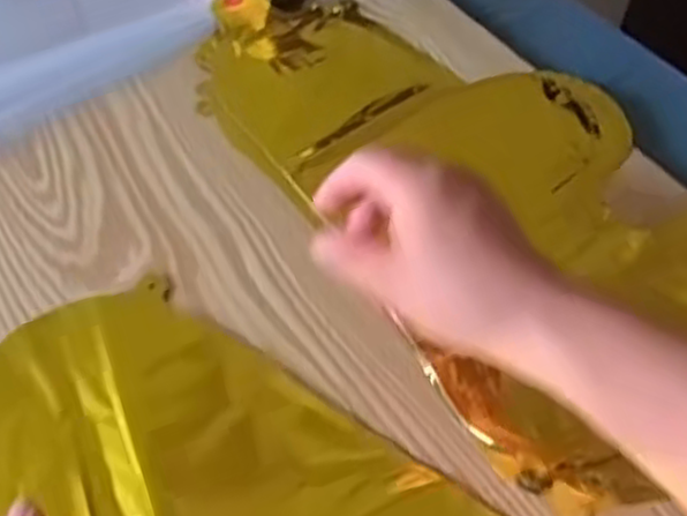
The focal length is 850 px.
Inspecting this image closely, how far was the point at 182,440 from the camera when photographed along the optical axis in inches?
16.30

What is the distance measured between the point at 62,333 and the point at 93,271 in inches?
1.60

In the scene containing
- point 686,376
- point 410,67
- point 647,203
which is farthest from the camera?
point 410,67

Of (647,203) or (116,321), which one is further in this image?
(647,203)

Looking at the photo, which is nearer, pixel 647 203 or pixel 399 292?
pixel 399 292

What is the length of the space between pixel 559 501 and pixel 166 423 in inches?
7.35

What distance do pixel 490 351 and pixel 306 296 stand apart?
13.3 cm

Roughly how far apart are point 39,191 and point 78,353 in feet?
0.399

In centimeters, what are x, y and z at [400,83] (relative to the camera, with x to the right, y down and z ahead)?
(3.8, -12.0, 57.6)

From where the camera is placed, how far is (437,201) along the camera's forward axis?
1.221 feet

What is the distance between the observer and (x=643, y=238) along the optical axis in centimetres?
48.8

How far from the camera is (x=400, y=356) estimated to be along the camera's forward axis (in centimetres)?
44.6

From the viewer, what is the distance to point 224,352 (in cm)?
43.9

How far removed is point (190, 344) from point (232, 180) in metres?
0.119

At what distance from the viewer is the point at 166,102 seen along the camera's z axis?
555mm

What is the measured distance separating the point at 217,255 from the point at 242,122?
0.347ft

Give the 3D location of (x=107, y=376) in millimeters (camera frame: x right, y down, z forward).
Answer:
(-120, 59, 435)

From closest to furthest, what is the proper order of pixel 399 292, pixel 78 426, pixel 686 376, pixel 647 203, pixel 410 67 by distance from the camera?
1. pixel 686 376
2. pixel 399 292
3. pixel 78 426
4. pixel 647 203
5. pixel 410 67

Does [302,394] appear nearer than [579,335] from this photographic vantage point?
No

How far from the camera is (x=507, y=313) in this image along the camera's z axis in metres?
0.362

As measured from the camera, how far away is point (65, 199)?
1.660ft

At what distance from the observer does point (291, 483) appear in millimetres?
403

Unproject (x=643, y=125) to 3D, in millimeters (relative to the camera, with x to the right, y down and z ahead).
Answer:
(203, -91, 584)
